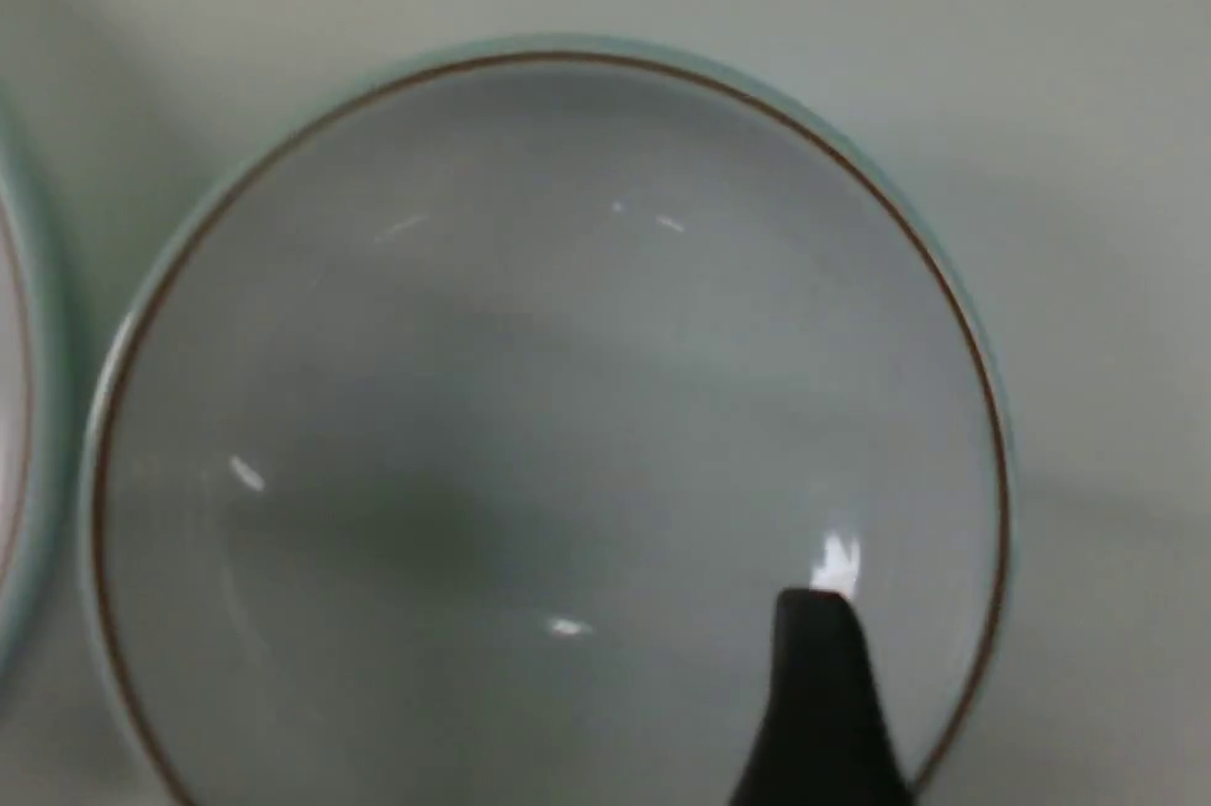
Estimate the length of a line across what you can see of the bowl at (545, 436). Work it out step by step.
True size ≈ 15.6 cm
Edges: (93, 422), (1005, 422)
Size in pixels = 1005 - 93 = 912 px
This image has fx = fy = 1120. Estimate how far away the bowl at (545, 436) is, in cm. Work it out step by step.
Distance from the camera = focal length · true size / size in pixels = 1120 · 15.6 / 912 = 19.2 cm
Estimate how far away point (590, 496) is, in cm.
19.5
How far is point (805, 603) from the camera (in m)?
0.106
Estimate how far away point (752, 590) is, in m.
0.199
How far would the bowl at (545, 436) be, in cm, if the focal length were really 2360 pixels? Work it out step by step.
Distance from the camera = focal length · true size / size in pixels = 2360 · 15.6 / 912 = 40.4 cm
